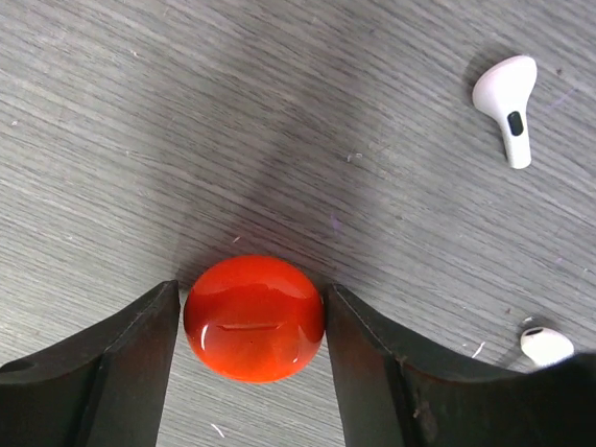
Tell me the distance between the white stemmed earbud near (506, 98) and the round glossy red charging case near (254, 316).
94 mm
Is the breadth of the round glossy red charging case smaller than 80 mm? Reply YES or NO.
YES
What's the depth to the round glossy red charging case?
130 mm
